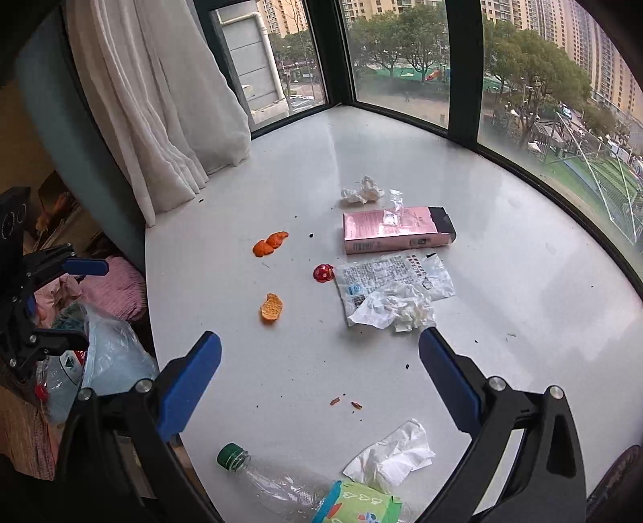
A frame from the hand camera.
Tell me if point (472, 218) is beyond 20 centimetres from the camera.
yes
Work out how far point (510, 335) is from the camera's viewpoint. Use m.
0.235 metres
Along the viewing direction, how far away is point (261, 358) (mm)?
288 millimetres
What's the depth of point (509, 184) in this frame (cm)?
39.1 centimetres
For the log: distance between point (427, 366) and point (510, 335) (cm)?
24.2 centimetres
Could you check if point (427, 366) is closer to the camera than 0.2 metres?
yes
